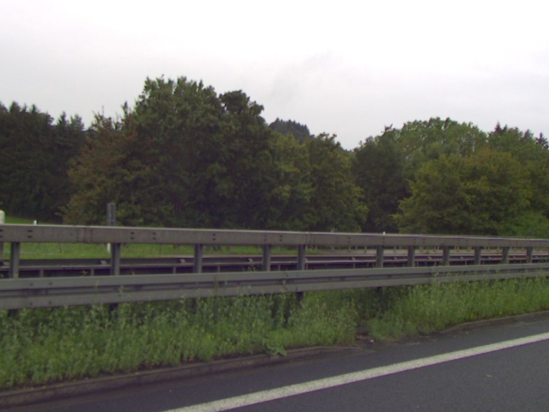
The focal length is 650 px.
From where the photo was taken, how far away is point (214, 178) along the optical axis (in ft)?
119

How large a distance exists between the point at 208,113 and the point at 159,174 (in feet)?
13.8

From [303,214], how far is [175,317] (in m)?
34.3

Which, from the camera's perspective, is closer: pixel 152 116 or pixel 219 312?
pixel 219 312

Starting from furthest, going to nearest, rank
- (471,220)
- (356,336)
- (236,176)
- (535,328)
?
(471,220) > (236,176) > (535,328) > (356,336)

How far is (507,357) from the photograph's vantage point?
8.72m

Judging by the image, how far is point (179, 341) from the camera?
295 inches

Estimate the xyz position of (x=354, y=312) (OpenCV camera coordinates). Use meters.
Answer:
(1.17, 1.52, 9.77)

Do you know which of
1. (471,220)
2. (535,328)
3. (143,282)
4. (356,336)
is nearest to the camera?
(143,282)

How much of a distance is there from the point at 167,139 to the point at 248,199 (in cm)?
657

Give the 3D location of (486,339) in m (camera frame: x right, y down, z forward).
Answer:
(3.21, 1.97, 10.29)

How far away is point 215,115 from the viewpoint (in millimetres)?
36131

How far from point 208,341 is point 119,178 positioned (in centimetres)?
2834

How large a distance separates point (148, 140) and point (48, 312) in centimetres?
2901

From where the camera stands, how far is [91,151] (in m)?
36.6

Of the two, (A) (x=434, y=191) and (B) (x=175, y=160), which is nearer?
(B) (x=175, y=160)

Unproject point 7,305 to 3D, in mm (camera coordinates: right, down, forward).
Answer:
(-2730, 969, 6394)

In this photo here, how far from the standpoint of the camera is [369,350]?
9308mm

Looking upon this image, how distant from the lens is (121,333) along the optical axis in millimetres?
7124

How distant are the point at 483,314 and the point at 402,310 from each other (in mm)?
1905

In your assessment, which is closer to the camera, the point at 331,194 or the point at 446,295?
the point at 446,295

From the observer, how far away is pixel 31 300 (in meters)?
6.57

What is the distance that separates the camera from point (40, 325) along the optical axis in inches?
278
